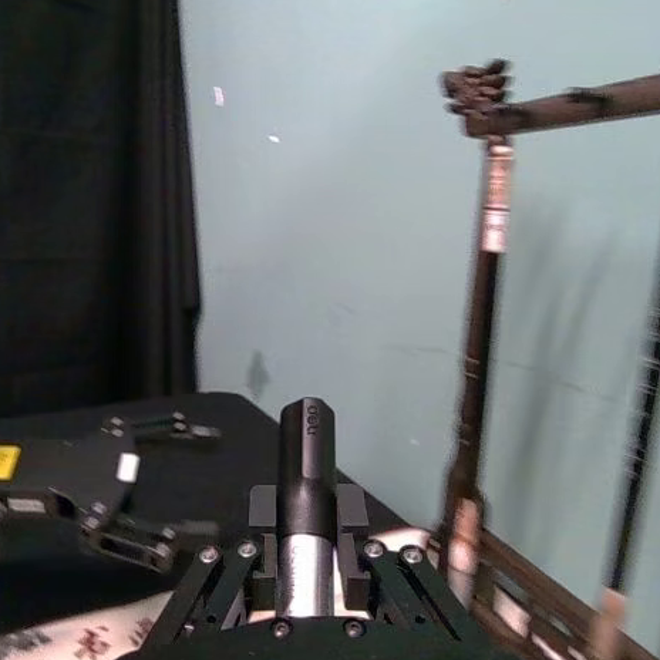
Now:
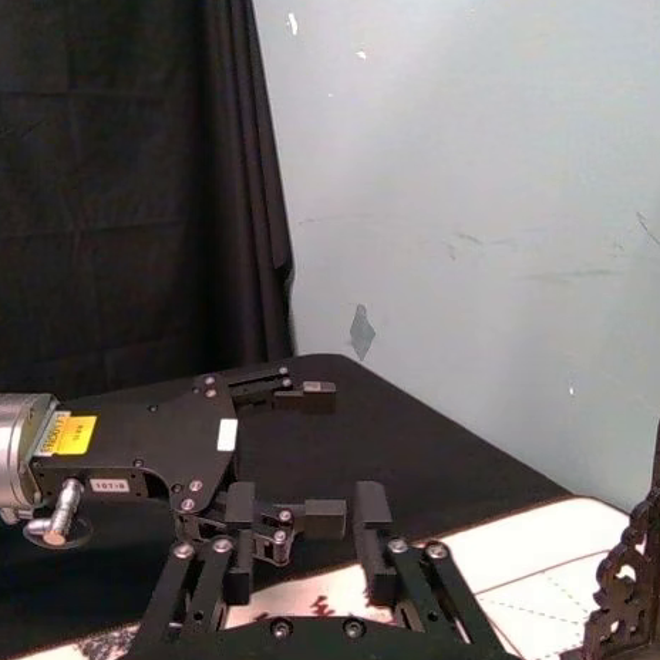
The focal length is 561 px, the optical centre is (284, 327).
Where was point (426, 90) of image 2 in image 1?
[322, 181]
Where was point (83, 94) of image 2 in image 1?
[15, 133]
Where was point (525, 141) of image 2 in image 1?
[391, 239]
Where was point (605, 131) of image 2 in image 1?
[445, 243]
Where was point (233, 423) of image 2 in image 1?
[134, 458]
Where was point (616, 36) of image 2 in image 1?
[454, 176]
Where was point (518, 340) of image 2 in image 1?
[379, 396]
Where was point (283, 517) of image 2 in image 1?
[168, 534]
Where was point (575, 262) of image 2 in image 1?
[421, 339]
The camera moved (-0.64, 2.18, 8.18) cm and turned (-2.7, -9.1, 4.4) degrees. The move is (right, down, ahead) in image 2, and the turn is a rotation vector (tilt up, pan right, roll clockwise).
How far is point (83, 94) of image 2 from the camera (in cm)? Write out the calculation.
In image 1: (15, 133)
Lens distortion: small
Corrected for the turn = (15, 133) rotated by (2.7, 9.1, -4.4) degrees = (100, 133)
Parallax in y = 133 - 94 = 39 px
Pixels from centre = 133 - 327 = -194 px
Depth = (focal length · move down - pixels from centre · move ahead) / parallax = (561 · 2.18 - (-194) · 8.18) / 39 = (1222.98 - (-1586.92)) / 39 = 2809.9 / 39 = 72.0 cm
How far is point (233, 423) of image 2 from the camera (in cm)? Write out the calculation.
In image 1: (134, 458)
Lens distortion: small
Corrected for the turn = (134, 458) rotated by (2.7, 9.1, -4.4) degrees = (236, 435)
Parallax in y = 435 - 423 = 12 px
Pixels from centre = 435 - 327 = 108 px
Depth = (focal length · move down - pixels from centre · move ahead) / parallax = (561 · 2.18 - 108 · 8.18) / 12 = (1222.98 - 883.44) / 12 = 339.54 / 12 = 28.3 cm
